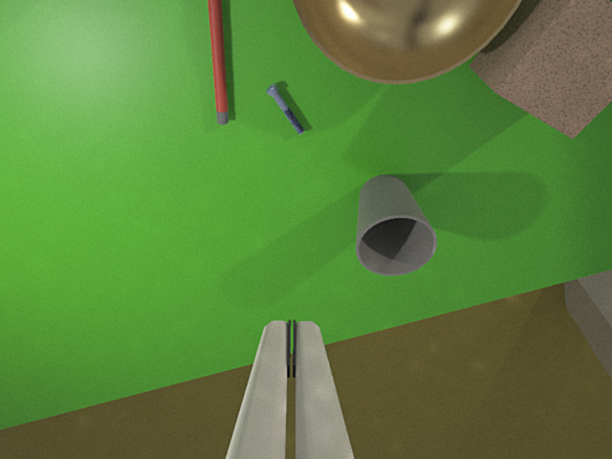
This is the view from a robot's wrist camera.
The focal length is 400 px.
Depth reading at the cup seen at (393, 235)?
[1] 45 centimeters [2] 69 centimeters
1
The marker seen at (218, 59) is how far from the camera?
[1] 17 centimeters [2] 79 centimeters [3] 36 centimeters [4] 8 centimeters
3
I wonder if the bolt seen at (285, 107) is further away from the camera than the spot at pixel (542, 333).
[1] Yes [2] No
2
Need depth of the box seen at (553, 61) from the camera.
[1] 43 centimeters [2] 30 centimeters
2
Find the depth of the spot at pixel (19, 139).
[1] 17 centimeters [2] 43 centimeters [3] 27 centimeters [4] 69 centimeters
2
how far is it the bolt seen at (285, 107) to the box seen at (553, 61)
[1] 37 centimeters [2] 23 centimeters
2
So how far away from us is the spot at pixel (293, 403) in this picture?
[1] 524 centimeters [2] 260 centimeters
2
